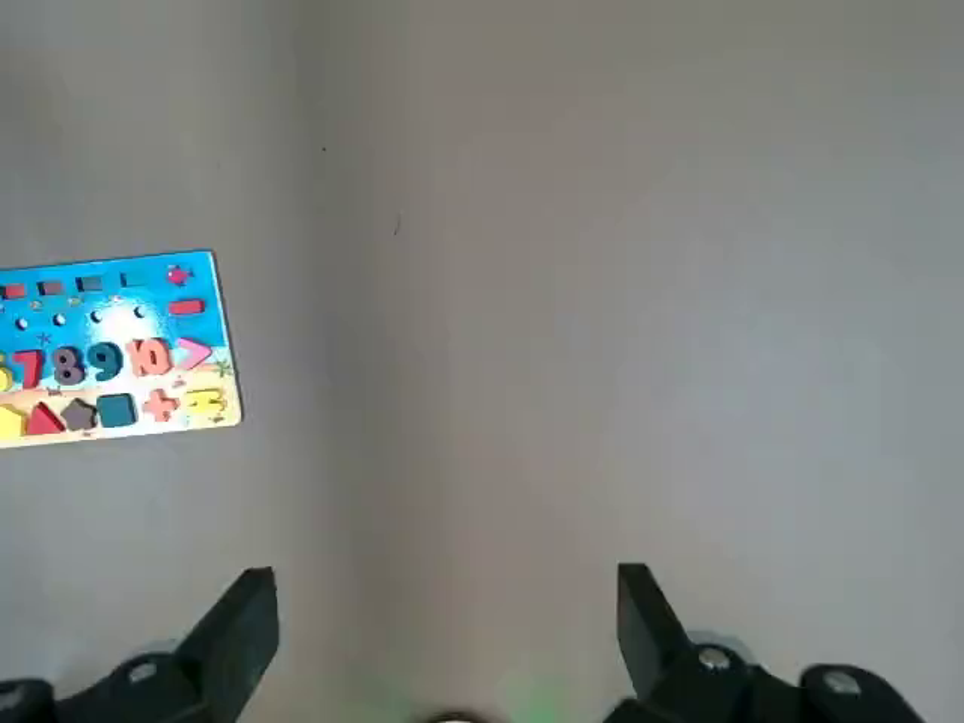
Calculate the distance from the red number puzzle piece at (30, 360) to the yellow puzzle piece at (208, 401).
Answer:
0.184 m.
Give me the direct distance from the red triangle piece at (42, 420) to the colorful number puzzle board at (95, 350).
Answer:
0.099 m.
